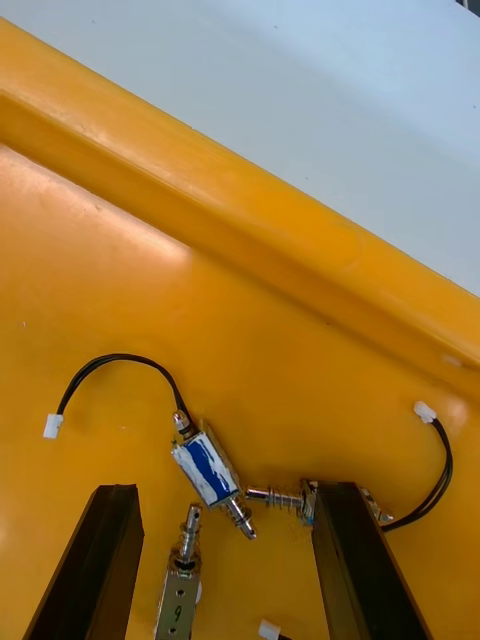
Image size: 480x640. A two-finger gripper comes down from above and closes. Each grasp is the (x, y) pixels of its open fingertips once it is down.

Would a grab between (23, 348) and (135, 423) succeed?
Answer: Yes

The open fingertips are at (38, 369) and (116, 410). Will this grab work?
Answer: Yes

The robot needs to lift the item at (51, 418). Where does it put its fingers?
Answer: [[46, 370], [110, 407]]

